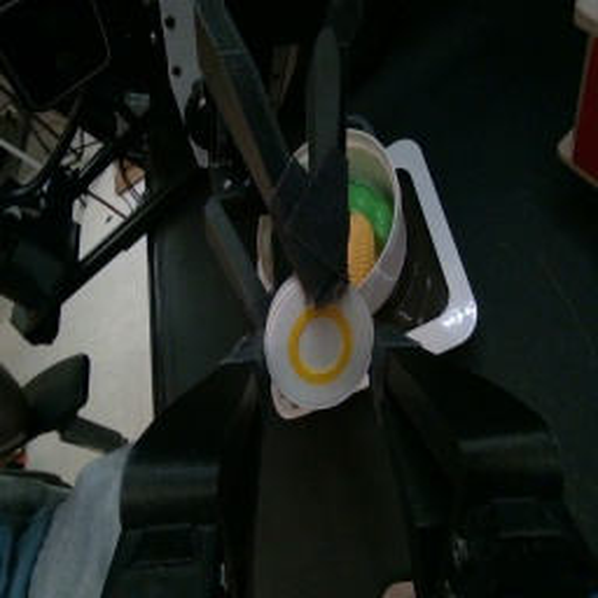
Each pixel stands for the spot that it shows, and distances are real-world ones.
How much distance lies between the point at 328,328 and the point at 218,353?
0.23 m

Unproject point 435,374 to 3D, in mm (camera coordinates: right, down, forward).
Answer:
(36, 15, 97)

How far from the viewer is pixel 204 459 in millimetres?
73

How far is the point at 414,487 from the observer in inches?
4.22

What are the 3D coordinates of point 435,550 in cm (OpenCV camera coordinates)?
(3.8, 5.1, 10.0)

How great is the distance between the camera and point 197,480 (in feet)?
0.23

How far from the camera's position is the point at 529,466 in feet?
0.23

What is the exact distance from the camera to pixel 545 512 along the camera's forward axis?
0.07 m

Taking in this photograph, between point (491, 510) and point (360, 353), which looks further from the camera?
point (360, 353)

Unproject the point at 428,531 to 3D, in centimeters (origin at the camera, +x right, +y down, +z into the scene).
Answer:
(3.6, 4.8, 10.1)

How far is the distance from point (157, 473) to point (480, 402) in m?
0.07

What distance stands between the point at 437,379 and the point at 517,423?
0.02 m

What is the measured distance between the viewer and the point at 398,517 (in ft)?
0.74

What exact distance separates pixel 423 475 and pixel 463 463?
0.131 feet

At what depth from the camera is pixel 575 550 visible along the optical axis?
0.216 feet

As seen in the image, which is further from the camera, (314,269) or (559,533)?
(314,269)

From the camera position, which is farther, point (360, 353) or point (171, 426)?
point (360, 353)

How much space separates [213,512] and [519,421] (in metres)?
0.06

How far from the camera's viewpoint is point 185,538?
0.07 m

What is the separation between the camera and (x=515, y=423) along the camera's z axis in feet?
0.25
